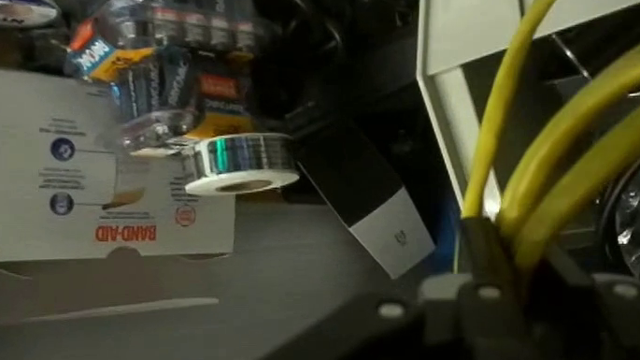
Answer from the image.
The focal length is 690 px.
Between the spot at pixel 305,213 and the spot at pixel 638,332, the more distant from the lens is the spot at pixel 305,213.
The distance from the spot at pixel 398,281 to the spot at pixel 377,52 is 23.4 centimeters.
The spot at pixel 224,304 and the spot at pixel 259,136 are 16.0 centimeters apart.
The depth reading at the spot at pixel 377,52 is 40.2 centimeters.
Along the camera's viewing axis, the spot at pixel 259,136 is 36.8 centimeters out.
